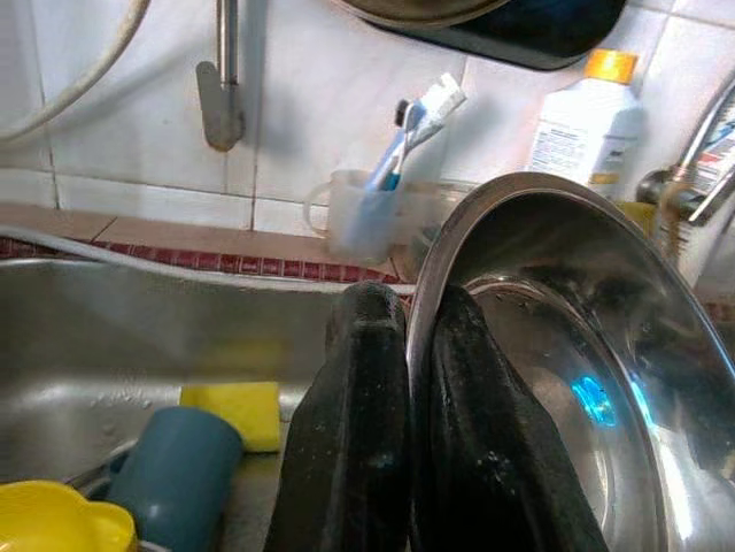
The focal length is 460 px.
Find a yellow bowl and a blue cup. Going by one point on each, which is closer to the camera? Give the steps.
Yellow bowl: at (47, 516), depth ~ 28.8 cm
Blue cup: at (172, 482), depth ~ 32.0 cm
Comparison: 28.8 < 32.0
Answer: yellow bowl
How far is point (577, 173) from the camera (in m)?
0.411
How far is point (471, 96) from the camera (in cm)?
46.1
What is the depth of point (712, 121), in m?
0.473
